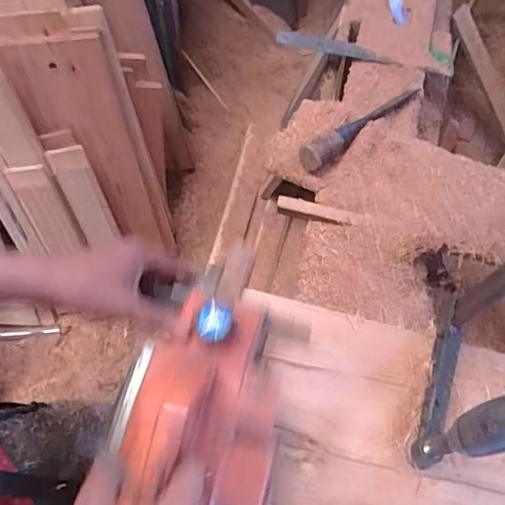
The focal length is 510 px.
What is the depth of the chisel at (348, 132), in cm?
79.2
